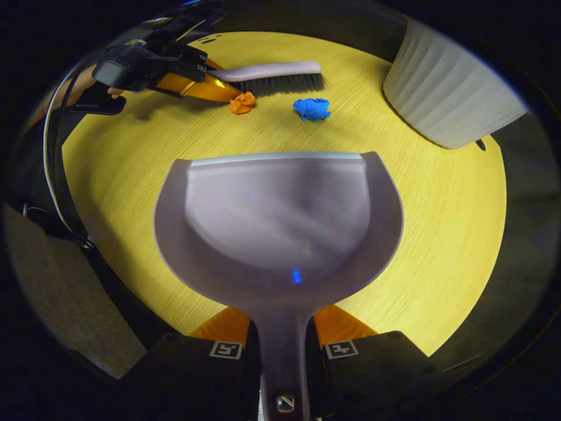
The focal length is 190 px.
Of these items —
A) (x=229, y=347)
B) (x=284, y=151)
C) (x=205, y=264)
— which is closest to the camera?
(x=229, y=347)

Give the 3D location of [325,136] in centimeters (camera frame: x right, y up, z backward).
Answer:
(5.7, 10.7, -21.6)

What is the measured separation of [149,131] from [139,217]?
0.172 metres

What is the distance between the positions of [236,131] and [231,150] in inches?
1.34

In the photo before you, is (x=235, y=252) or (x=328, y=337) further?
(x=235, y=252)

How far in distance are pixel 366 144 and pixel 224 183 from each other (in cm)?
18.4

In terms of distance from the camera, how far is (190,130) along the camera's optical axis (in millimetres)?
230

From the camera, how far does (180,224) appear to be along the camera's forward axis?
163mm

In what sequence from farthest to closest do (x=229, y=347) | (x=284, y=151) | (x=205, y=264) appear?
(x=284, y=151), (x=205, y=264), (x=229, y=347)

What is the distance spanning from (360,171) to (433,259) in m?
0.165

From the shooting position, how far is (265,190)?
0.603ft

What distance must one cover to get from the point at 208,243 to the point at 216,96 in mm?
217

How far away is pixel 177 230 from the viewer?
15.5 centimetres

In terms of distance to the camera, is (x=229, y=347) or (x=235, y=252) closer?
(x=229, y=347)

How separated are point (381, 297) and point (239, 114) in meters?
0.328

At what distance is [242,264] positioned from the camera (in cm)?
16.4

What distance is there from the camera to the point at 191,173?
0.190m

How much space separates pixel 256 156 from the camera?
185mm

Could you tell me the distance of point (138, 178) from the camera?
22.1 cm

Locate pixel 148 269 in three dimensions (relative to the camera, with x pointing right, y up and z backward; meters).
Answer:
(-0.179, -0.088, -0.194)

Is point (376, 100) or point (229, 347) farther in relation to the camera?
point (376, 100)

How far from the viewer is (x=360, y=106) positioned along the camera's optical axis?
225 millimetres

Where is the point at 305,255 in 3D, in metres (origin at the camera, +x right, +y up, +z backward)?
(0.023, -0.047, -0.166)
